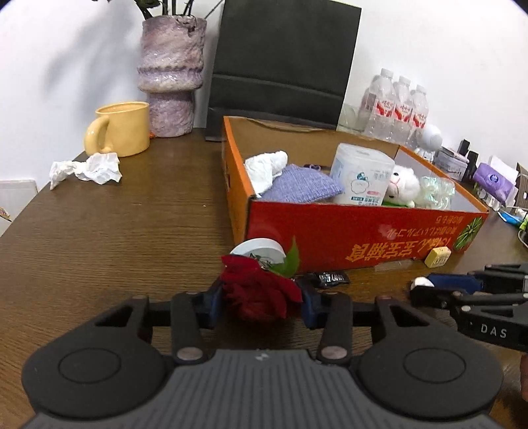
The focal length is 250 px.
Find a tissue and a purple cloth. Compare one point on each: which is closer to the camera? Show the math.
Tissue: pixel (101, 167), depth ≈ 27.6 cm
Purple cloth: pixel (297, 183), depth ≈ 25.0 cm
Depths: 25.0 < 27.6
Closer: purple cloth
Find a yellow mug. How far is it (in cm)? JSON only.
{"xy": [119, 130], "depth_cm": 31.5}
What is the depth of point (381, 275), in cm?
21.2
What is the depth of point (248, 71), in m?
0.39
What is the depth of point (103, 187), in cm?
26.5
